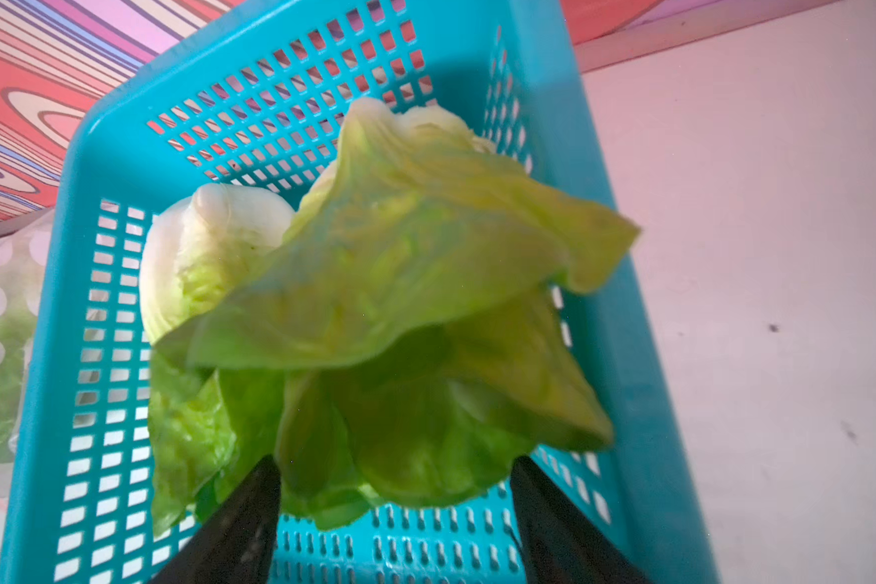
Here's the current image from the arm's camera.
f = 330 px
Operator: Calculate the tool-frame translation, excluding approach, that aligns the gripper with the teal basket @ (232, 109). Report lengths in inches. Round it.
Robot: Go 4 inches to the left and 3 inches up.
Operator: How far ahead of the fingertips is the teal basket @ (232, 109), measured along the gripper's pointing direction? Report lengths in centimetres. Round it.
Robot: Estimated 16 centimetres.
